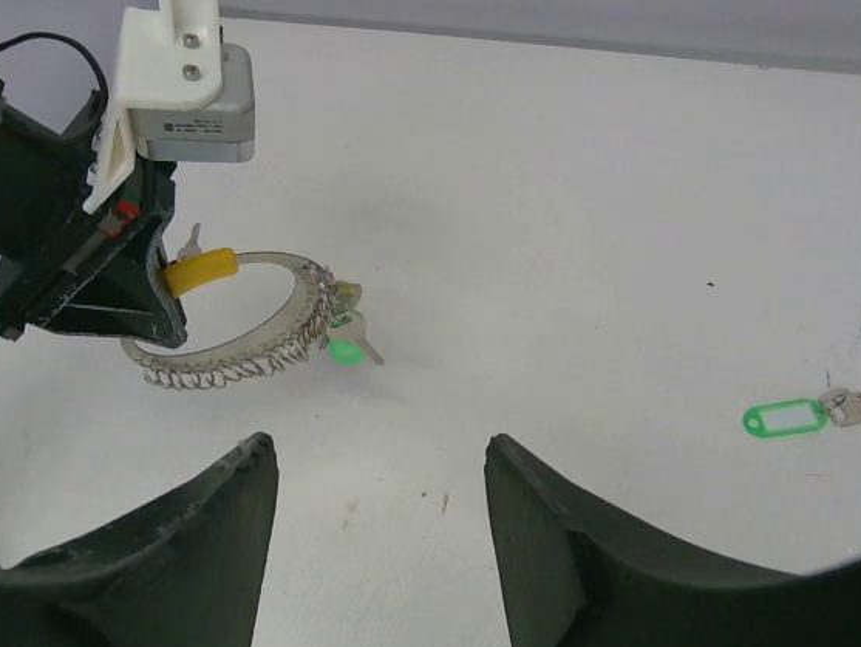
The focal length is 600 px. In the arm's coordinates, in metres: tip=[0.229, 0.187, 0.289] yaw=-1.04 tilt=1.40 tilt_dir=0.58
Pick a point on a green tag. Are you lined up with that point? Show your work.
Green tag: pixel (795, 417)
Going straight down, the gripper lands at: (501, 607)
Gap right in the image ≈ 0.199 m
Gap up in the image ≈ 0.107 m
Image right, in the arm's axes = (cos(yaw), sin(yaw)) = (cos(-1.04), sin(-1.04)) = (0.506, -0.862)
Image up, in the arm's axes = (-sin(yaw), cos(yaw)) = (0.862, 0.506)
Move = gap right × image right + gap up × image up = 0.199 × (0.506, -0.862) + 0.107 × (0.862, 0.506) = (0.193, -0.117) m
Target = tip + move = (0.229, 0.187) + (0.193, -0.117) = (0.422, 0.070) m
Distance to move = √(0.193² + (-0.117)²) = 0.226 m
Lined up (within 0.02 m)? 0.226 ≥ 0.02, so no
